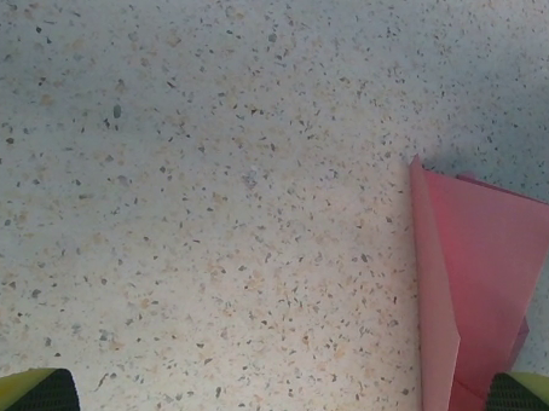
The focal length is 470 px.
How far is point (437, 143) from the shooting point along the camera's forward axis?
0.896 ft

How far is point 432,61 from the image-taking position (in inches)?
10.99

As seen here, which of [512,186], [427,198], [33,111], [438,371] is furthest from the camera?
[512,186]

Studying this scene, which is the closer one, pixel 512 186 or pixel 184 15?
pixel 184 15

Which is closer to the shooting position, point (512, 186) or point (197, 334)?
point (197, 334)

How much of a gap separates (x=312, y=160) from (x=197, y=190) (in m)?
0.06

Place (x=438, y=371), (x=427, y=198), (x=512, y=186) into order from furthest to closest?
(x=512, y=186)
(x=427, y=198)
(x=438, y=371)

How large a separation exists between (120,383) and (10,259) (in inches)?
2.48

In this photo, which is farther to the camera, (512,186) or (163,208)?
(512,186)

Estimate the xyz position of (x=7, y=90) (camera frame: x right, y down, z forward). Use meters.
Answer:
(-0.100, -0.043, 0.177)

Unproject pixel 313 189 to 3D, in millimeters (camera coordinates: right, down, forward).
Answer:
(19, -8, 232)

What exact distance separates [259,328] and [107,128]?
107mm

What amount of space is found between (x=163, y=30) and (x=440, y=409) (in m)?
0.22

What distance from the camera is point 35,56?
0.599 ft

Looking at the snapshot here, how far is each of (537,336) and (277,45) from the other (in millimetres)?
240

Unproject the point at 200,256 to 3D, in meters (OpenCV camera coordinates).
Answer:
(-0.032, 0.022, 0.202)

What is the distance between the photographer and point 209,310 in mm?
201

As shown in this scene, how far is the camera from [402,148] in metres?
0.26

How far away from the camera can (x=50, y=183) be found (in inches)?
7.06

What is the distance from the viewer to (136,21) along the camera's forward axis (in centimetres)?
20.2

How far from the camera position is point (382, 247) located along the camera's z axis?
0.25 metres

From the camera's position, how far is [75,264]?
0.590 feet

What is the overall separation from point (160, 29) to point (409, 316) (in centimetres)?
18.7
